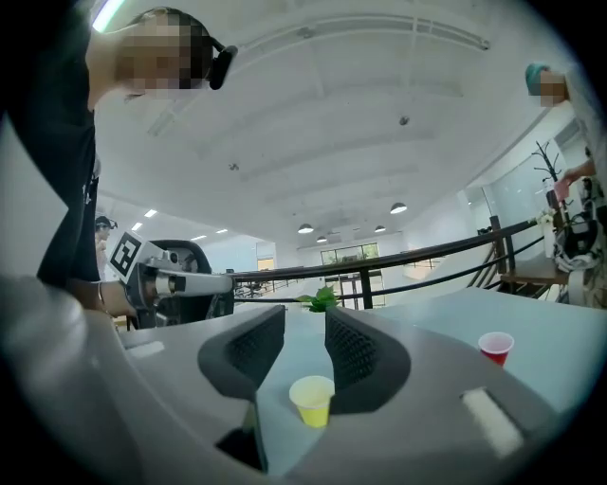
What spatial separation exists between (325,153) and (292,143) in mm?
905

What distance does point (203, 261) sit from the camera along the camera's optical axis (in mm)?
495

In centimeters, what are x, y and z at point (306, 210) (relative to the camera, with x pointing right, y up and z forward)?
(10.2, 121.7, 626.2)

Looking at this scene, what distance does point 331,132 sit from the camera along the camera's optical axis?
2.64 meters

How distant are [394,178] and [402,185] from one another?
29.66 inches

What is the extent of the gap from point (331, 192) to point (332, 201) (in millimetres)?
651

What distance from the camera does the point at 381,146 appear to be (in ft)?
9.96

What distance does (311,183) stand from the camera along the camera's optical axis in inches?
177.70

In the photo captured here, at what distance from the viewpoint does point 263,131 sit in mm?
2432

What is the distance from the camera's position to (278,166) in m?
3.57

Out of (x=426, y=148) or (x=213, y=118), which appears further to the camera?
(x=426, y=148)

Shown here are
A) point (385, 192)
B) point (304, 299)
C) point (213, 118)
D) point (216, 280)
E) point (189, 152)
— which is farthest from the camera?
point (385, 192)

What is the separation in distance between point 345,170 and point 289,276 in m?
3.98

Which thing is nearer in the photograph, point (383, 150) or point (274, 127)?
point (274, 127)

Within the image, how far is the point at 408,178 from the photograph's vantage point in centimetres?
434.4

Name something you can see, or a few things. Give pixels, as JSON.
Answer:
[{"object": "yellow cup", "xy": [312, 401]}]

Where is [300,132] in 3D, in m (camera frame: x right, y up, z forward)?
(-0.090, 2.209, 2.589)

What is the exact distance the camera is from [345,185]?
15.581ft
